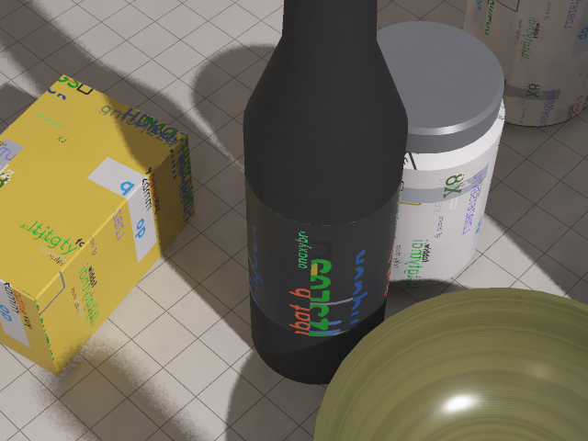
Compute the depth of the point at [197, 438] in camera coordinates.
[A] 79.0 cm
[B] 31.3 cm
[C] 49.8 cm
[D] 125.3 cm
[C]
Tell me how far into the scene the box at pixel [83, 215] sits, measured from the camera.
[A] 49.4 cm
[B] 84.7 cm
[A]
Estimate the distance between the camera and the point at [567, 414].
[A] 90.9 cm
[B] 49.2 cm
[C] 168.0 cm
[B]
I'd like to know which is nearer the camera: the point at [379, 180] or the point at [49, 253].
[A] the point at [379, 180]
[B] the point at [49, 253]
[A]
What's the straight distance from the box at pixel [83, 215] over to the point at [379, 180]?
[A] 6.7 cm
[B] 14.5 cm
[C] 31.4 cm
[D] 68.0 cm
[B]
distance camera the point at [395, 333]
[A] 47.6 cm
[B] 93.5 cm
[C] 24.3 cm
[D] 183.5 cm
[A]
